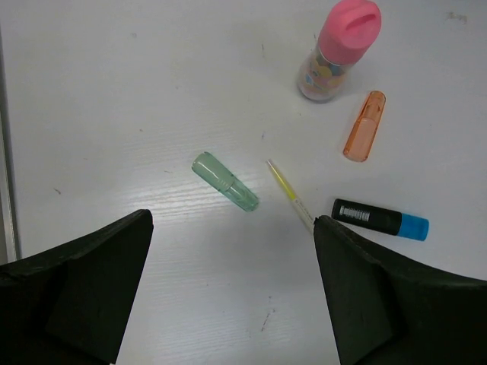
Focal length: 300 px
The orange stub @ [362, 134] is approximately 2.5 cm in width.
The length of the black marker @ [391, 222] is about 10.8 cm.
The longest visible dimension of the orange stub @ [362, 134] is 8.7 cm.
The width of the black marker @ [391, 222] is 2.5 cm.
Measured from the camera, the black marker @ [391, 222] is 32.7 cm away.
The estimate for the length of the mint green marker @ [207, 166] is 8.5 cm.
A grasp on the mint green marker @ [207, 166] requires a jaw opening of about 2.4 cm.
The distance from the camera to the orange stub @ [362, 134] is 33.7 cm.
